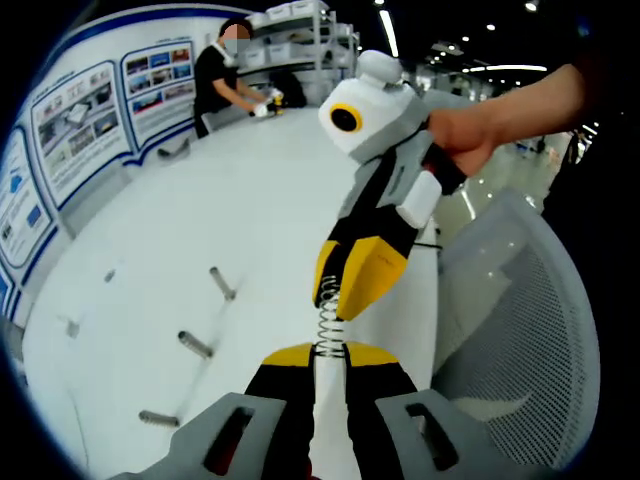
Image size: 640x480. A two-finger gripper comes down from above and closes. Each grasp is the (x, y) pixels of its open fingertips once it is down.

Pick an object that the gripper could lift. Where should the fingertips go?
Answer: [[180, 360], [213, 331]]

